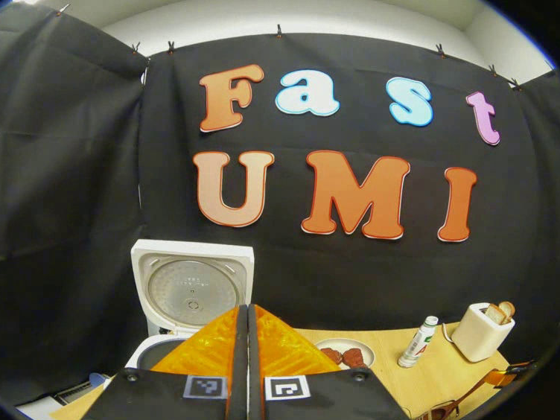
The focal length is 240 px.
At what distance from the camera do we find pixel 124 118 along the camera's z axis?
0.806 metres

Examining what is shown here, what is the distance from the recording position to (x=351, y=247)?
0.783 metres

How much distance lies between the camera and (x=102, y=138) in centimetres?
68.8

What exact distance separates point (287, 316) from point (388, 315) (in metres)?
0.392

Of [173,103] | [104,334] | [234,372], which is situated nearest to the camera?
[234,372]

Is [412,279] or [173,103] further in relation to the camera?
[173,103]

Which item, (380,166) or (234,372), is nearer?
(234,372)

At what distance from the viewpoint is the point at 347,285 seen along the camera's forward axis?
31.14 inches

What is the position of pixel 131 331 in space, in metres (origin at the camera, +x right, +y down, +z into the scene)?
(-0.671, 0.656, 0.821)

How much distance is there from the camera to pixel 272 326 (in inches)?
4.71

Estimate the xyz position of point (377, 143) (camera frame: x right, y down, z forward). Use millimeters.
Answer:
(341, -254, 739)

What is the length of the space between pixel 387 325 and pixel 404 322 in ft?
0.232

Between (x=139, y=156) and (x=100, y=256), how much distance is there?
54.1 cm

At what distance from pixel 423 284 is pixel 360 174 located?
50.2cm

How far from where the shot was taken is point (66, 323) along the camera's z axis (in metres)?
0.474

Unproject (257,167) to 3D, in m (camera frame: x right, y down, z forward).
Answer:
(-0.079, -0.171, 0.839)

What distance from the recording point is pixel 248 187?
0.854m

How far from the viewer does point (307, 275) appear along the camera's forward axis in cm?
82.5

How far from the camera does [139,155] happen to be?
0.925 metres

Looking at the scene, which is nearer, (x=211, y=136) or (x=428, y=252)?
(x=428, y=252)

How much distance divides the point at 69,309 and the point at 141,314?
45.5cm

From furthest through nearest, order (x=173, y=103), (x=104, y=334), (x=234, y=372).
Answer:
(x=173, y=103), (x=104, y=334), (x=234, y=372)

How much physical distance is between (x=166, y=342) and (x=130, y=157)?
870 millimetres
